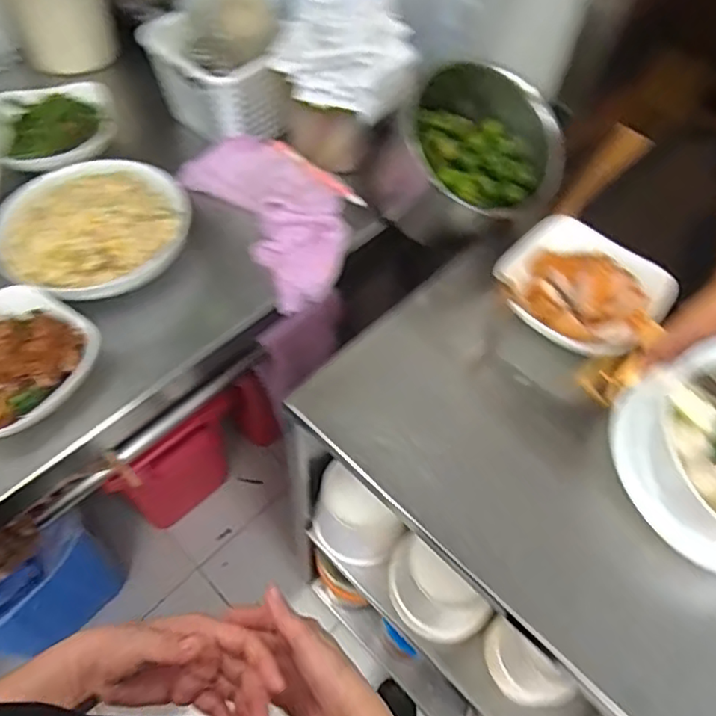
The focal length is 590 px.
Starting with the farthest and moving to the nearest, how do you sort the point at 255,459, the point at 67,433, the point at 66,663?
the point at 255,459 → the point at 67,433 → the point at 66,663

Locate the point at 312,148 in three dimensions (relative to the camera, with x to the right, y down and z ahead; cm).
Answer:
(-5.8, -27.0, 76.3)

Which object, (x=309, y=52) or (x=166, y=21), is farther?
(x=166, y=21)

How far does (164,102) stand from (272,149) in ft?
0.614

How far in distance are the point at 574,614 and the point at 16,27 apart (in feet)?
3.374

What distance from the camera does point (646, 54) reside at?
77.7 cm

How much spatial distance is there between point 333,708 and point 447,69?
2.145 ft

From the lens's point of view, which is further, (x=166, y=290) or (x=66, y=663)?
(x=166, y=290)

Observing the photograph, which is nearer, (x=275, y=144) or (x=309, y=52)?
(x=309, y=52)

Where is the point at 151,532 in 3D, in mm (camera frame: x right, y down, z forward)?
(-457, 386, 1301)

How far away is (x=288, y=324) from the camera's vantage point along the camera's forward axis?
77.9 cm

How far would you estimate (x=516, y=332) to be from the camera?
2.103ft

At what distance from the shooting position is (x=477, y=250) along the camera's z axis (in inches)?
27.82

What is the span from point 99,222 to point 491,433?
18.26 inches

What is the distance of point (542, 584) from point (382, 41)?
1.864 ft

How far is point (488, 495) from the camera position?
56.4cm

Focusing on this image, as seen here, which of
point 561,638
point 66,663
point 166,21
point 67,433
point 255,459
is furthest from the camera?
point 255,459

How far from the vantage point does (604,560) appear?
533mm

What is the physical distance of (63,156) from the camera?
71.3 cm

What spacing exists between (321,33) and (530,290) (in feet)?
1.192

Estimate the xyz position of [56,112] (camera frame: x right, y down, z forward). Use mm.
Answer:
(-389, -317, 755)

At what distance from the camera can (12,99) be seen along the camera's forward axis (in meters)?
0.769

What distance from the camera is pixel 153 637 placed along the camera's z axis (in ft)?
1.268
